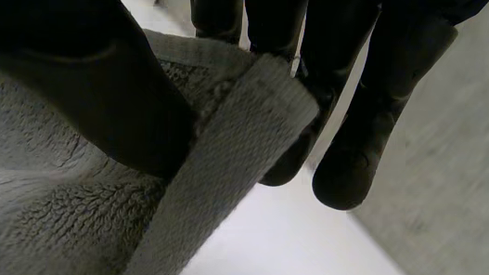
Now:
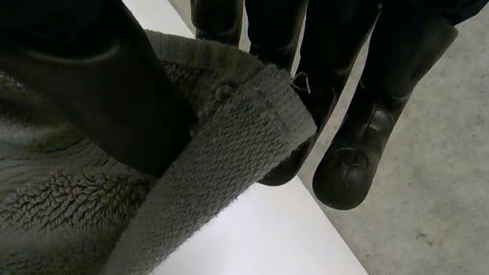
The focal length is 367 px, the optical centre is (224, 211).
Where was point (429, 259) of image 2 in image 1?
out of view
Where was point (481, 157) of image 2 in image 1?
out of view
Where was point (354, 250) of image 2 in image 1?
out of view
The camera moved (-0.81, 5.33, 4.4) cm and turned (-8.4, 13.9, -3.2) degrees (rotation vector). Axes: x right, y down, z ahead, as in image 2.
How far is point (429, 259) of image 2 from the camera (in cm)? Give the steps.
Match in image 1: out of view, so can't triangulate
Depth by eye ~ 58.0 cm
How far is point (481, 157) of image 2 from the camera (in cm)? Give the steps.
Match in image 1: out of view, so can't triangulate
Depth by eye ~ 51.9 cm
